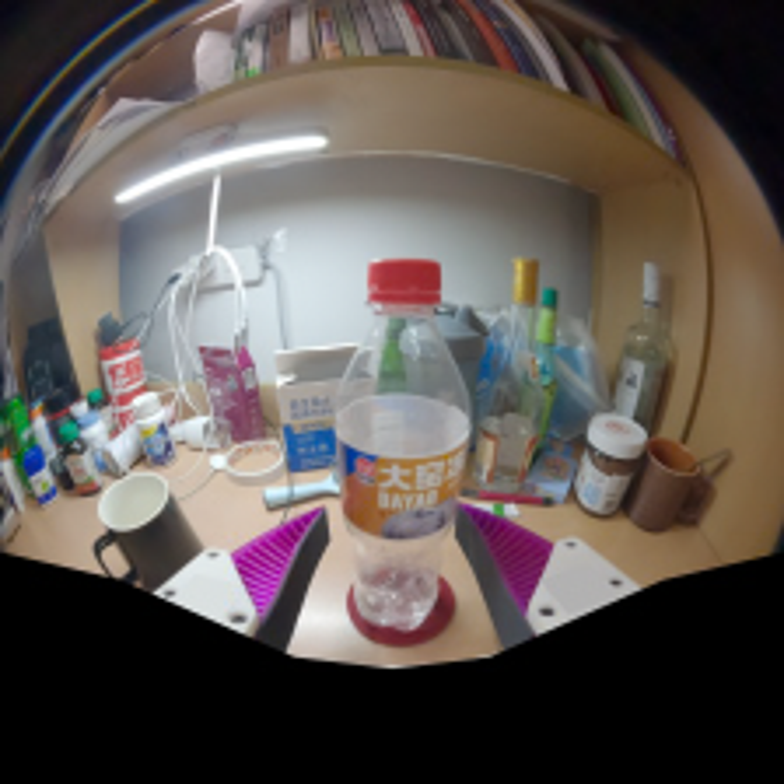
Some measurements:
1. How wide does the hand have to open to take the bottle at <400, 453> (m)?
Around 0.055 meters
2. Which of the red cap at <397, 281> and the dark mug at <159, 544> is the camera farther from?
The dark mug
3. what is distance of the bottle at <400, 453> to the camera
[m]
Around 0.116 meters
